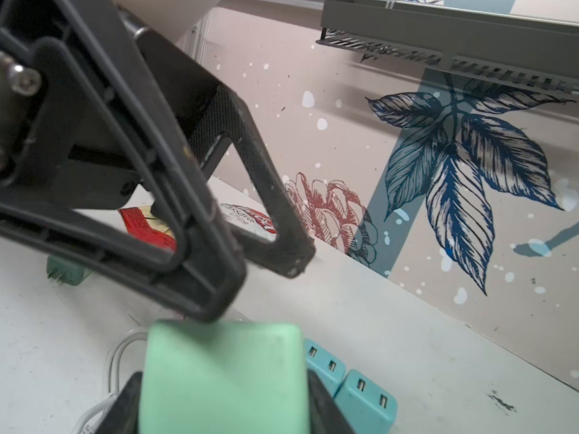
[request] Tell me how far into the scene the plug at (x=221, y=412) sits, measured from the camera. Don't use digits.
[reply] Seven centimetres
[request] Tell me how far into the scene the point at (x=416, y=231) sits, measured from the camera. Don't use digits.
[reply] Sixty-eight centimetres
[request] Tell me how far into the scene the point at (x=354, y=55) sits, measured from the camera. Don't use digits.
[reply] Sixty-eight centimetres
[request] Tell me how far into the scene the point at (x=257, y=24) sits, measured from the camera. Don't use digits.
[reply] Seventy-six centimetres
